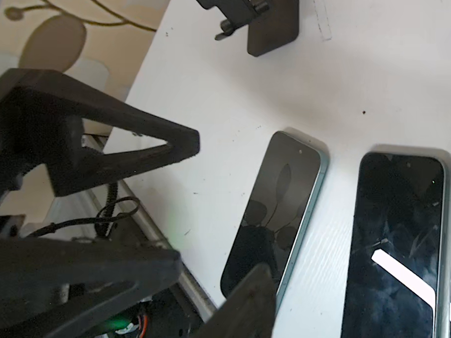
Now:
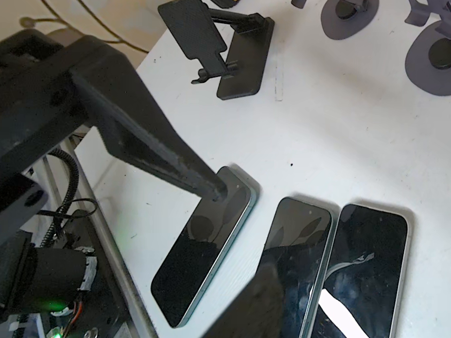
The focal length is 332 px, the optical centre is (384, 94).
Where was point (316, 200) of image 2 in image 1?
[412, 149]
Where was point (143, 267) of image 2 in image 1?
[206, 266]
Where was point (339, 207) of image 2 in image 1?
[448, 151]
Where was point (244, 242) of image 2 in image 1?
[324, 217]
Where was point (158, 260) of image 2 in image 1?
[222, 255]
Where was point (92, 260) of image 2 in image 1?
[147, 266]
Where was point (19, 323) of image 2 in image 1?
out of view
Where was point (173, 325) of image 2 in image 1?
hidden
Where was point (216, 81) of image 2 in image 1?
[244, 32]
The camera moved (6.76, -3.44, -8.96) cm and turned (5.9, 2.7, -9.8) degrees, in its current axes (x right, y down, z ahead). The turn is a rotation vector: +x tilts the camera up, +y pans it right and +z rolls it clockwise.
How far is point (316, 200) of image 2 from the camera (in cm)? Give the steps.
Match in image 1: (412, 149)
Lens distortion: small, but non-square pixels can throw off triangulation
Estimated depth ≈ 33.6 cm
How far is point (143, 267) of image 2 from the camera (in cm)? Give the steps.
Match in image 1: (206, 266)
Lens distortion: small, but non-square pixels can throw off triangulation
Estimated depth ≈ 39.3 cm
